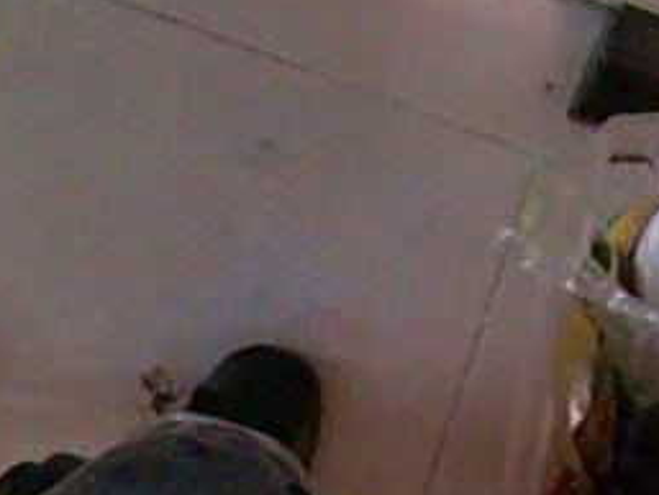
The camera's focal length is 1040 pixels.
Prompt: ok so the point at (608, 406) and the point at (170, 229), which one is further away from the camera in this shot
Response: the point at (170, 229)

Prompt: What depth does the camera see the point at (655, 1) at? Round it.
Response: 21 inches

Prompt: How far away from the viewer does the point at (1, 78) sit? Round it.
Response: 24 inches

Prompt: Compute the norm of the vector from the point at (608, 406) to the point at (134, 1). Round it.
Response: 14 inches

Prompt: What's the camera depth reading for the point at (239, 88)? Round it.
Response: 24 inches

